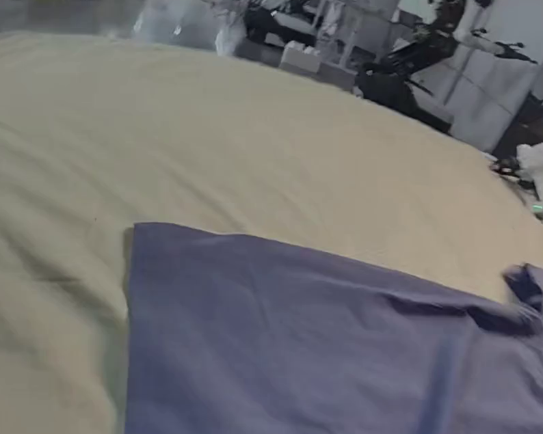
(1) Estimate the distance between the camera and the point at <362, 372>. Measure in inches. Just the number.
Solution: 10.2
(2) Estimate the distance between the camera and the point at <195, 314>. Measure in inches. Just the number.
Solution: 9.6
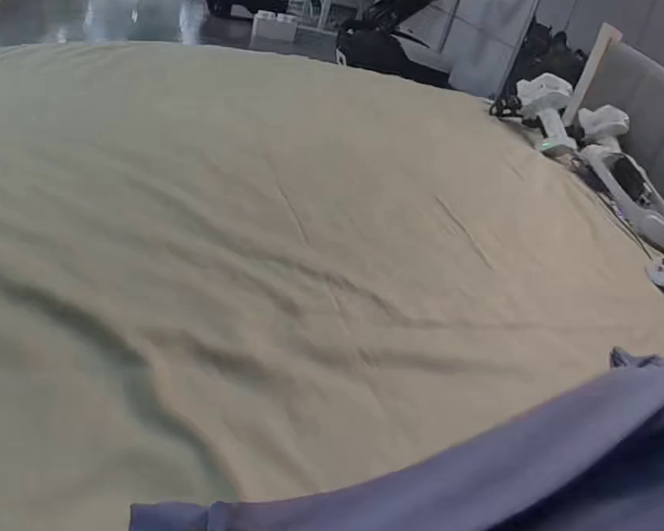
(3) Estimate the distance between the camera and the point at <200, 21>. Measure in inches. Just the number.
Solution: 132.7
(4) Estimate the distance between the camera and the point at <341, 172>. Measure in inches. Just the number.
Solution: 20.5
